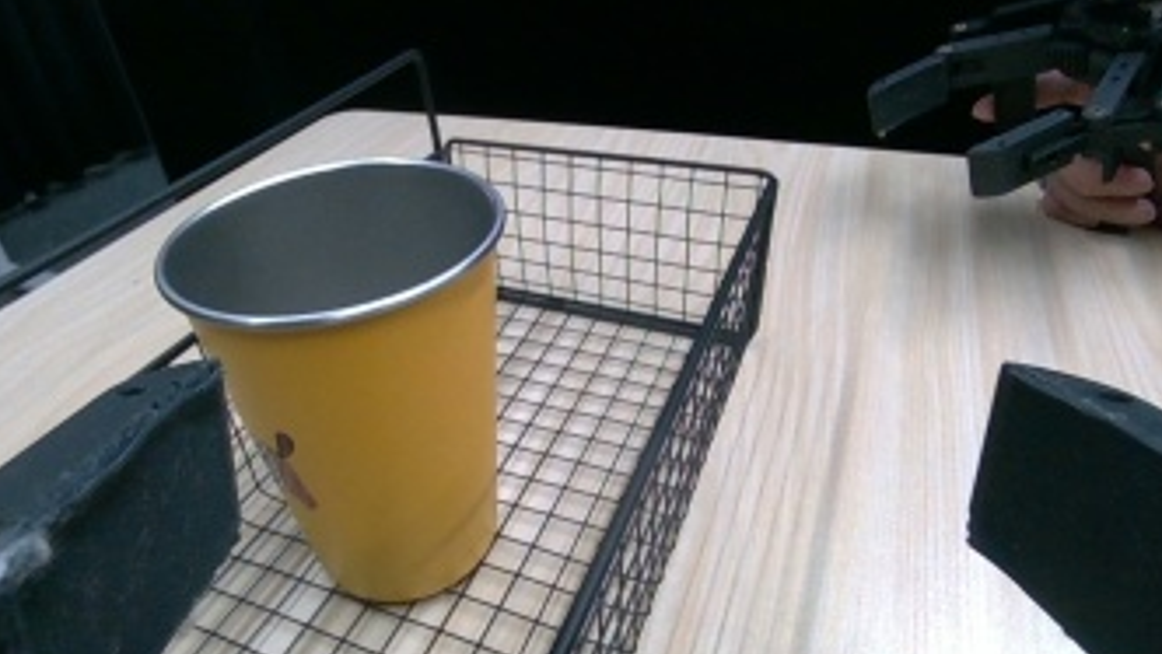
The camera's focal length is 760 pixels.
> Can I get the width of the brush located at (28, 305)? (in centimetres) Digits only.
no brush in this image
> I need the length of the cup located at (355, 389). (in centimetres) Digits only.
12.0
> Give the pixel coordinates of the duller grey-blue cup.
duller grey-blue cup not found
